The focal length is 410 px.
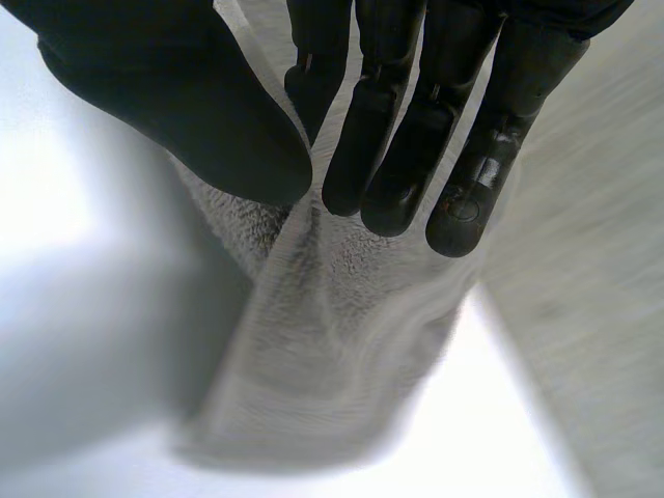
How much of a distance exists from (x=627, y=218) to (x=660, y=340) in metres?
0.147

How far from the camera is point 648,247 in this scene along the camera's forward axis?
1.580 feet

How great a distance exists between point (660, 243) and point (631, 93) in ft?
0.609

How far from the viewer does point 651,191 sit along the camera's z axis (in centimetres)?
48.3

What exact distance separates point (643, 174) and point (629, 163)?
0.021m

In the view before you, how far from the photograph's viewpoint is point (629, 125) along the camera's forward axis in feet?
1.631

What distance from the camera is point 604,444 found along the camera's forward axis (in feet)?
1.582

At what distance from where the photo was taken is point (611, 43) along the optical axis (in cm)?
50.6

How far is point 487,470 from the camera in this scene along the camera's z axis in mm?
412

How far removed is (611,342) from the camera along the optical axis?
489 millimetres

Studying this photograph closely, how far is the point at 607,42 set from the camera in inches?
19.96

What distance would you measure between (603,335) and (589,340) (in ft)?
0.054

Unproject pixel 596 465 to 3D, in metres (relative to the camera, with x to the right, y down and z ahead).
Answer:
(0.319, 0.262, 0.483)

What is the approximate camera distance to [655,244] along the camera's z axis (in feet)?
1.568

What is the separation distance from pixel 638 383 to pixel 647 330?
0.063m

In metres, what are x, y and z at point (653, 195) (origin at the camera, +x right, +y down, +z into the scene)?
(0.387, -0.060, 0.482)

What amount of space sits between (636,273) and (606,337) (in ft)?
0.280

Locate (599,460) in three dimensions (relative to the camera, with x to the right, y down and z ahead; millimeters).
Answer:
(322, 256, 482)
